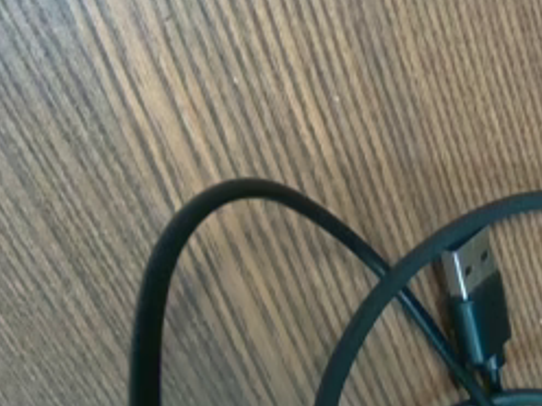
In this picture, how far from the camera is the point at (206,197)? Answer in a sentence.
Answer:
Measured from the camera, the point at (206,197) is 0.147 m away.
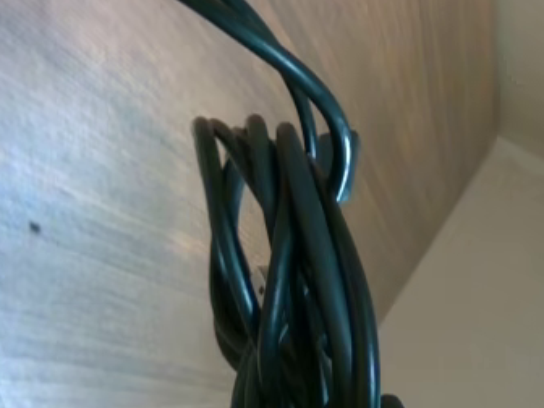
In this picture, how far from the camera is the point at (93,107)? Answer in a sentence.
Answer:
Measured from the camera, the point at (93,107) is 0.259 m away.
